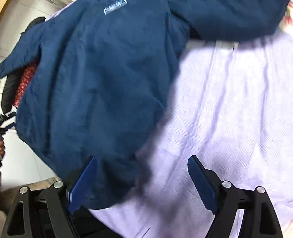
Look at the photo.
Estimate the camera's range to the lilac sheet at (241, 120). 12.8 cm
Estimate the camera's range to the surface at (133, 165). 16.9 cm
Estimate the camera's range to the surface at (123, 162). 16.7 cm
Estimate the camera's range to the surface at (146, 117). 16.4 cm
